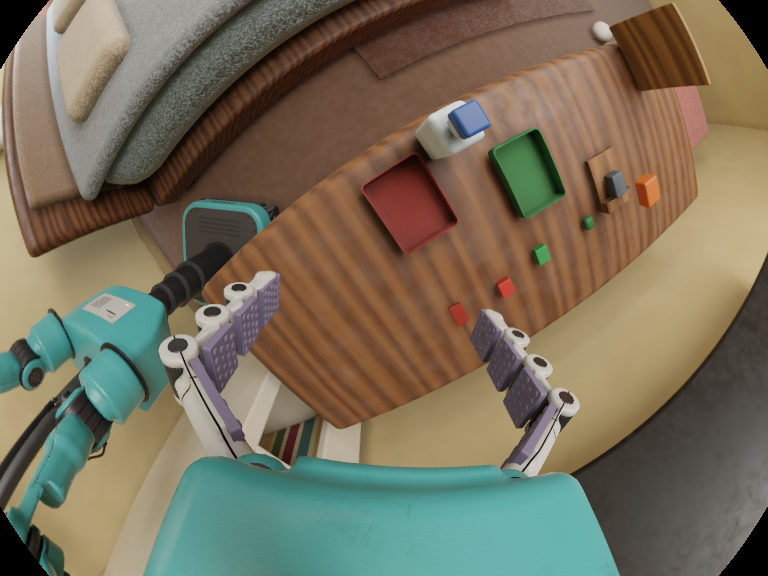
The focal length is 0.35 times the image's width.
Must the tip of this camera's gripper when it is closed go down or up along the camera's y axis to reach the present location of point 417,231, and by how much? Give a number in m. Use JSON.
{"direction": "up", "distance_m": 0.111}

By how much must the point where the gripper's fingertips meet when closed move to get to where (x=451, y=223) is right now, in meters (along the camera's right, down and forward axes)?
(0.118, -0.123, 0.291)

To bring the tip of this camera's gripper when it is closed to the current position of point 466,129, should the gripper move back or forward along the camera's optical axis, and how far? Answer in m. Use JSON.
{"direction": "forward", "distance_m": 0.082}

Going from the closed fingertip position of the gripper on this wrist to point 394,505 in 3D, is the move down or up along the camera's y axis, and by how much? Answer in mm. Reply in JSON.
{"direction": "down", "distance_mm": 23}

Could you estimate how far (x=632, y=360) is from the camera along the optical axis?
1.704 ft

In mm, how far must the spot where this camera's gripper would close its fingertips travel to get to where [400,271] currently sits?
345

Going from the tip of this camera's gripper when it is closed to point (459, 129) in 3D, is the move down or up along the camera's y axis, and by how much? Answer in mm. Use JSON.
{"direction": "up", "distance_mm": 178}

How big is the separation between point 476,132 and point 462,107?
0.030 metres

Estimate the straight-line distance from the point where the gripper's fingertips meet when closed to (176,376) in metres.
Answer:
0.108

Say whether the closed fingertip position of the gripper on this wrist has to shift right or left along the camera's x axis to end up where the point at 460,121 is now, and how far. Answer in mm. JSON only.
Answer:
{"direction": "right", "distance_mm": 80}

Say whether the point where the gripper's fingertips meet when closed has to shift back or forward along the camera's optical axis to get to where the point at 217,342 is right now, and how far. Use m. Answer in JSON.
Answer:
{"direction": "back", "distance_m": 0.071}

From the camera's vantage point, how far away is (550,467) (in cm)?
47.5

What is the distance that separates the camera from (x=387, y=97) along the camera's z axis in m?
1.034

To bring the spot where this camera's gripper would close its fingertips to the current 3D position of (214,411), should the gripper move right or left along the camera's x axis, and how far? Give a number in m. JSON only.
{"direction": "left", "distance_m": 0.042}

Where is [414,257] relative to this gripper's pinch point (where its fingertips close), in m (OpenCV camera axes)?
(0.057, -0.067, 0.330)

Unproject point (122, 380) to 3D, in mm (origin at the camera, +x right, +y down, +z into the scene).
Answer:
(-531, 188, 329)

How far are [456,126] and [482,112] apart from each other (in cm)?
3.3

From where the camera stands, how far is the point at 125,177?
63.3 centimetres

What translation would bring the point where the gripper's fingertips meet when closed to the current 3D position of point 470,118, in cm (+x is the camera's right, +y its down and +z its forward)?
(9.1, -18.6, 7.6)

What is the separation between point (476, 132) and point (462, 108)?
2.9 centimetres
